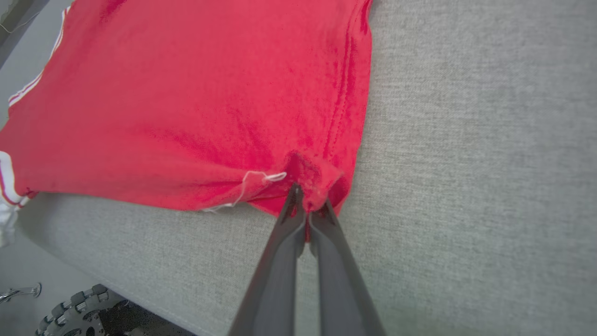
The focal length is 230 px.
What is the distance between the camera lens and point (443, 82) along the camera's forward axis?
0.393 feet

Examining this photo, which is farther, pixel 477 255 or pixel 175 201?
pixel 175 201

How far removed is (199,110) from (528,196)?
0.626ft

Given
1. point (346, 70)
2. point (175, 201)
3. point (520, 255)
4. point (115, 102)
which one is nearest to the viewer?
point (520, 255)

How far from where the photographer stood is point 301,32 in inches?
5.87

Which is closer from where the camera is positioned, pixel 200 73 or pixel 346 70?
pixel 346 70

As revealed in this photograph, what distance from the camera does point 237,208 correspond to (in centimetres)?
14.2

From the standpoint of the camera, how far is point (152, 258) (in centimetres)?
16.3

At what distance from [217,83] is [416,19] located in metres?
0.134

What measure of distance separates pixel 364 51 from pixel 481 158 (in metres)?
0.082

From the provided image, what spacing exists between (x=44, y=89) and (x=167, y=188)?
0.785ft

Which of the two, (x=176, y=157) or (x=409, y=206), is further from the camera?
(x=176, y=157)

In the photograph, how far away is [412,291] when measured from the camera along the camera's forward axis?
4.17 inches

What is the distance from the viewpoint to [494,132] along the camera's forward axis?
0.107 m

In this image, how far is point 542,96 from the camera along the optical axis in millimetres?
104

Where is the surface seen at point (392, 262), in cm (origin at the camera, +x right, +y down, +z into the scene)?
(4.6, 4.7, 11.1)

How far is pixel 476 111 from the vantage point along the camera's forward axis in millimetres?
112

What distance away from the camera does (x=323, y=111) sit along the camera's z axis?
131 mm

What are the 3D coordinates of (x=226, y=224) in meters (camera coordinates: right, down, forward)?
(-0.044, 0.036, 0.143)

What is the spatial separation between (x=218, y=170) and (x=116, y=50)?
0.183 metres

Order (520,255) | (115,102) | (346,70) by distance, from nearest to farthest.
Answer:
1. (520,255)
2. (346,70)
3. (115,102)

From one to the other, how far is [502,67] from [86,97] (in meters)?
0.321

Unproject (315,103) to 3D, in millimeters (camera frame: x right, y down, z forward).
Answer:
(11, -37, 135)
